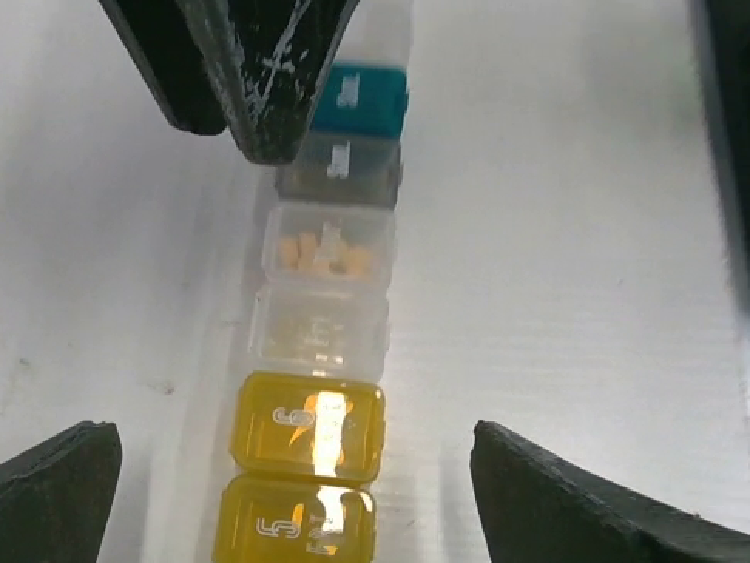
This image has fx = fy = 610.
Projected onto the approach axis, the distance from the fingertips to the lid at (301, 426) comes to 1 cm.
